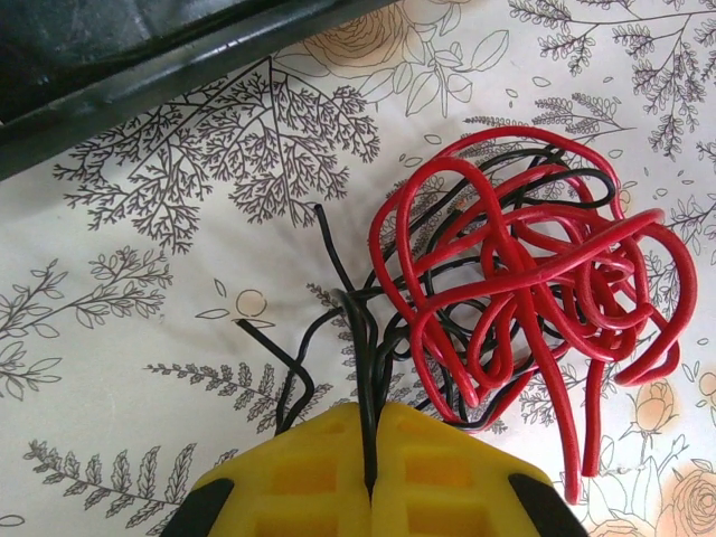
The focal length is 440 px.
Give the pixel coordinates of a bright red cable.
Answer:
(526, 280)

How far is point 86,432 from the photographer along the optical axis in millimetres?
98

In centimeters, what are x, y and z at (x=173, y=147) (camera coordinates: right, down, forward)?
(-4.8, -3.1, 11.0)

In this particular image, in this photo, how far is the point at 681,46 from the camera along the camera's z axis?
0.167 meters

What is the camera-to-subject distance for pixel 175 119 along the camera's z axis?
11.1cm

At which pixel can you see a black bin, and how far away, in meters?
[112, 67], 0.079 meters

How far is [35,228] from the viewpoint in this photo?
3.92 inches

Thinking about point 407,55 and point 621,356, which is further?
point 407,55

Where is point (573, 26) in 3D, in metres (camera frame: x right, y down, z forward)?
(0.075, -0.086, 0.153)

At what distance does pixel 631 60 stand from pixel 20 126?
7.37 inches

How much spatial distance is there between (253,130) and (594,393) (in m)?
0.107

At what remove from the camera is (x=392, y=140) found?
12.8 centimetres

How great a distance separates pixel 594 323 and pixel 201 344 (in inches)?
3.62

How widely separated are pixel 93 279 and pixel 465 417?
103mm

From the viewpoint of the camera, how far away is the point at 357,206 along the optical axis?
0.123 m

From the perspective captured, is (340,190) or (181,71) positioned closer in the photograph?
(181,71)

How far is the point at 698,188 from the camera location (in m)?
0.162

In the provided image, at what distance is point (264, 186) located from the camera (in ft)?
0.380

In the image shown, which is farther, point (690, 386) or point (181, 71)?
point (690, 386)

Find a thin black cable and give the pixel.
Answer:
(336,269)
